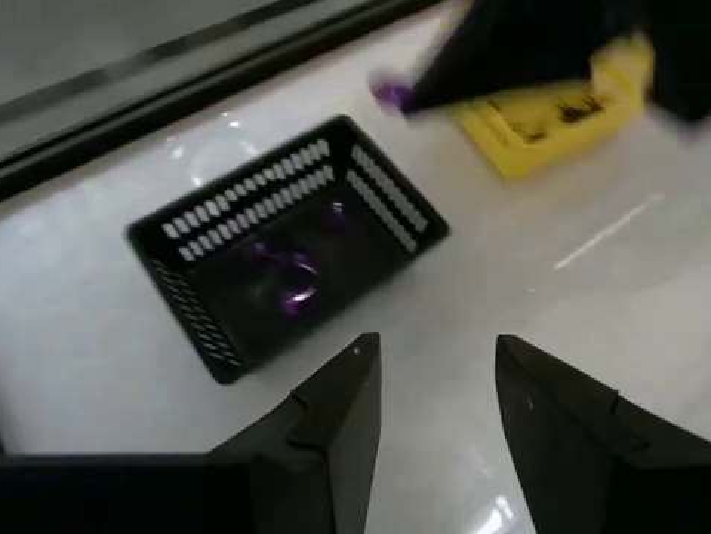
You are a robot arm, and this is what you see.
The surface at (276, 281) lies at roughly 32.2 centimeters from the camera.
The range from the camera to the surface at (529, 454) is 8.2 centimeters.
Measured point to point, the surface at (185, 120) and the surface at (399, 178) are 19.2 centimeters apart.
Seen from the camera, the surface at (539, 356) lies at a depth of 8.9 centimeters.
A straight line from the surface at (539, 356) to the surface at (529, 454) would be 1.8 centimeters long.
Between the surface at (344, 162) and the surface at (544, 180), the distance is 15.7 centimeters.
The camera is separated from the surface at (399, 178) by 29.9 centimeters.
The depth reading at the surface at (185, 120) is 38.8 centimeters.
